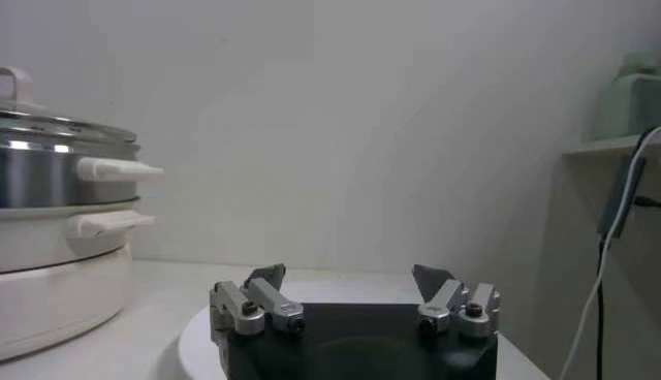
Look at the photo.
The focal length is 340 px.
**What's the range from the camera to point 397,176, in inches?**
The depth is 28 inches.

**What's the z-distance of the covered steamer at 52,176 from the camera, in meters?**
Looks like 0.32 meters.

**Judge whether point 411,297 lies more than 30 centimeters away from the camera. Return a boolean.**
True

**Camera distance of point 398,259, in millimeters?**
I'd say 726 millimeters.

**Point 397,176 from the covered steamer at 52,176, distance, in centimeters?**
Straight line: 56 centimeters.

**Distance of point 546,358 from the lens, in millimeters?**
Roughly 769 millimeters from the viewpoint.

